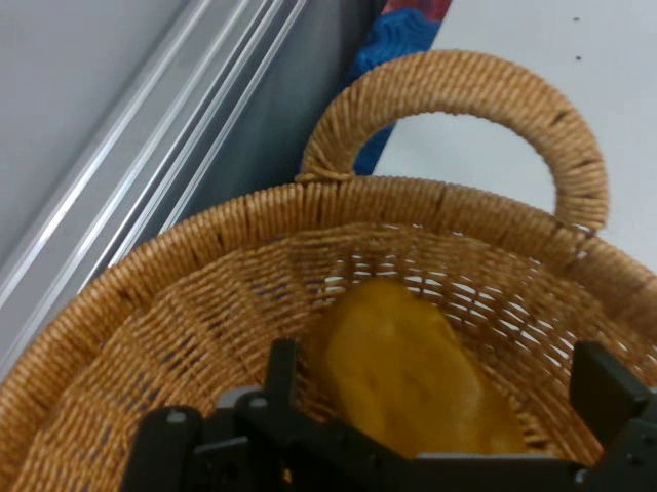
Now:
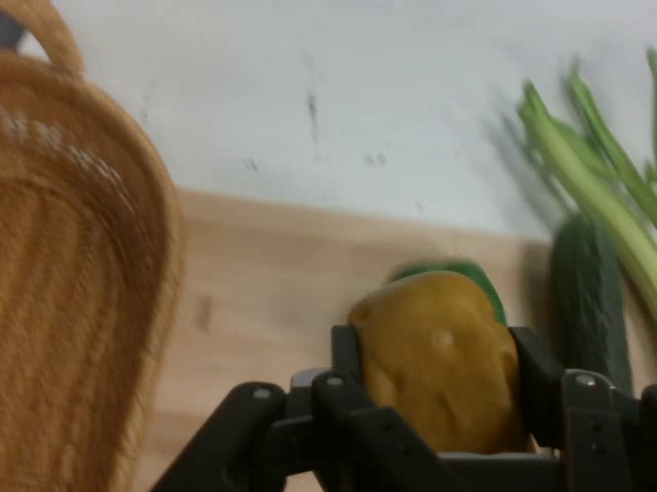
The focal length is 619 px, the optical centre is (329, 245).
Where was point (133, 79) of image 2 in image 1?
hidden
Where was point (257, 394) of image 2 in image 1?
on the gripper
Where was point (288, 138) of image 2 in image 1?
out of view
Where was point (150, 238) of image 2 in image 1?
out of view
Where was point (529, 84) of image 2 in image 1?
out of view
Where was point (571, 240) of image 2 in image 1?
out of view
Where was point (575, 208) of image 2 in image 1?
out of view
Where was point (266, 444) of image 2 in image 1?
on the gripper
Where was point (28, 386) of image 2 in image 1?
out of view
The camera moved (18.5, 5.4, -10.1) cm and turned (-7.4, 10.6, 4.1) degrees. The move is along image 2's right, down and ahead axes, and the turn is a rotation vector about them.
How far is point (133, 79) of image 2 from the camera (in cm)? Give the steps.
Same point in image 1: hidden, so can't triangulate
Estimated depth ≈ 44.7 cm
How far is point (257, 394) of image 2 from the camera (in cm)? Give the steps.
Same point in image 1: it moves with the camera, so can't triangulate
Estimated depth ≈ 13.1 cm
